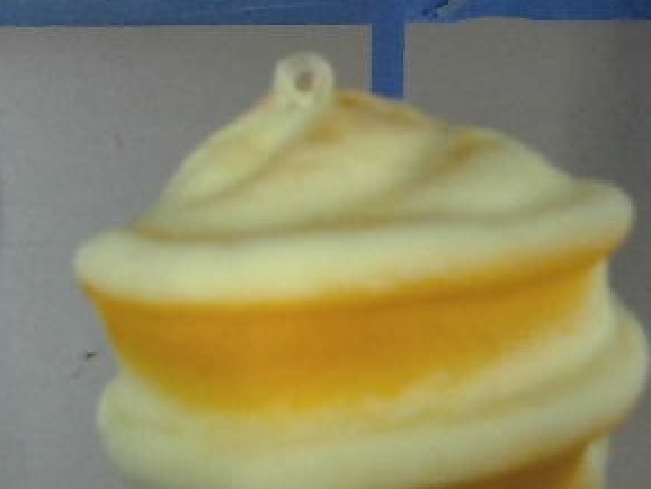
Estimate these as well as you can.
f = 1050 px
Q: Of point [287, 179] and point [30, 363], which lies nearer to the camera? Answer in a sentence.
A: It looks like point [287, 179] is nearer.
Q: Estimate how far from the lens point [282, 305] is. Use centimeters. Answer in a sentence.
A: I'd estimate 9.6 cm.
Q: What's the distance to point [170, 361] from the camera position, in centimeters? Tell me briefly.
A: Approximately 10.0 cm.
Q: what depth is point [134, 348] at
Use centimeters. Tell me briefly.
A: Maybe 10.2 cm.
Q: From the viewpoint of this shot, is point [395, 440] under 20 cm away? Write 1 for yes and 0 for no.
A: 1
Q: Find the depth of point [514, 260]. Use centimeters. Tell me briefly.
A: Approximately 10.4 cm.
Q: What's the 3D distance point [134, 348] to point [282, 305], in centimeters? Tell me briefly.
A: roughly 1.7 cm
